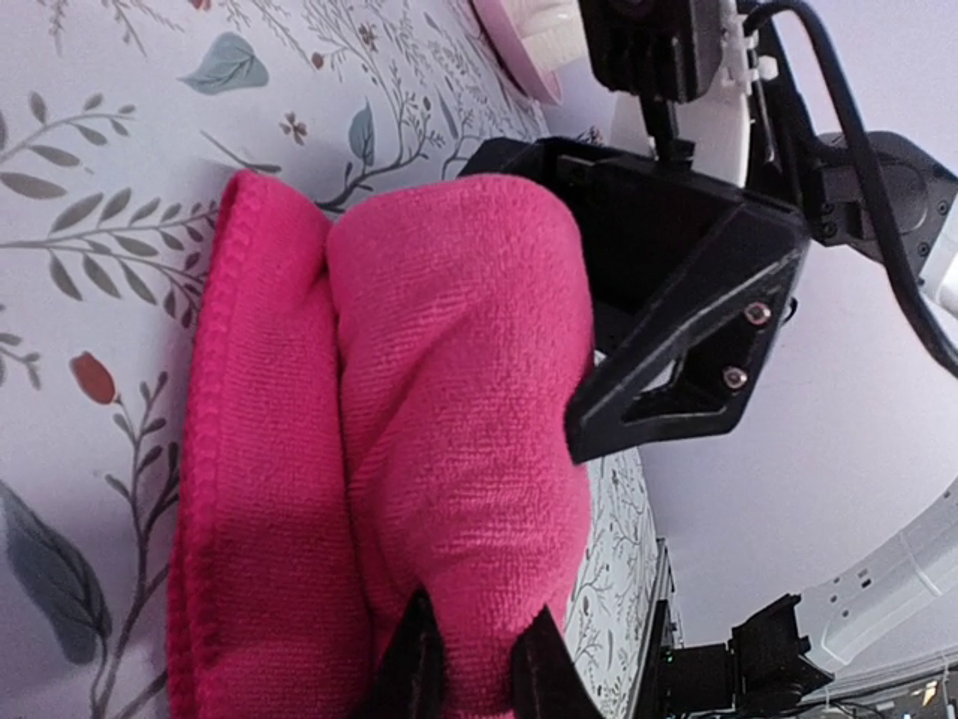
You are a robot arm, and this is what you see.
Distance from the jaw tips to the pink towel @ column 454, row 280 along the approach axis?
Approx. 2.8 centimeters.

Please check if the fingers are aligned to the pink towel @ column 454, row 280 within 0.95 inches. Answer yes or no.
no

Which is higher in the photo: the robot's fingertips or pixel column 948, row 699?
The robot's fingertips.

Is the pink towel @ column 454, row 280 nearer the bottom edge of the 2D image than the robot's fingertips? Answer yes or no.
No.

